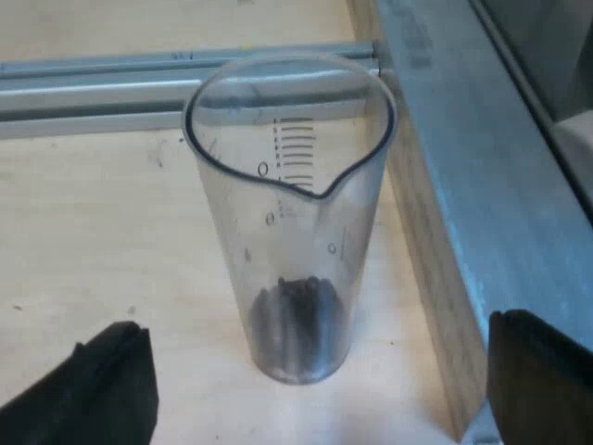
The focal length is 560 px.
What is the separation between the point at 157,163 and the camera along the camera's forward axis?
0.954 ft

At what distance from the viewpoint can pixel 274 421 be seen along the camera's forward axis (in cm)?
20.2

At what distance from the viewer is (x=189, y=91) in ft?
0.96

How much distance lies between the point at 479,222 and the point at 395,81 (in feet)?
0.31

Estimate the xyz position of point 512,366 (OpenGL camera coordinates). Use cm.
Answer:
(4.0, -2.5, -10.7)

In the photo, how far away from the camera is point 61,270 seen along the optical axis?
0.25 metres

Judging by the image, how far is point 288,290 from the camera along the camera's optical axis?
161 mm

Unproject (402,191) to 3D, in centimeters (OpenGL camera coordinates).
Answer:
(4.6, 2.1, -26.1)

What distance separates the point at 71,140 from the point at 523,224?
0.23 metres

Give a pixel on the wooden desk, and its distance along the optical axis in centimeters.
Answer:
(93, 241), 25.7 centimeters

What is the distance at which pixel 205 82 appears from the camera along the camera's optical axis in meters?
0.15

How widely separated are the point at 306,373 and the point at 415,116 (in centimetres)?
11.5

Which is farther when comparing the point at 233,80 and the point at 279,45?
the point at 279,45

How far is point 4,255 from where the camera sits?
0.824 ft

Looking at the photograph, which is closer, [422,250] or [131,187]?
[422,250]

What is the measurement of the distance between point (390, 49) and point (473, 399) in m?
0.17

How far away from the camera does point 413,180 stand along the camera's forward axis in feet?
0.78

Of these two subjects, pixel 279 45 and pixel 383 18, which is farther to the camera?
pixel 279 45
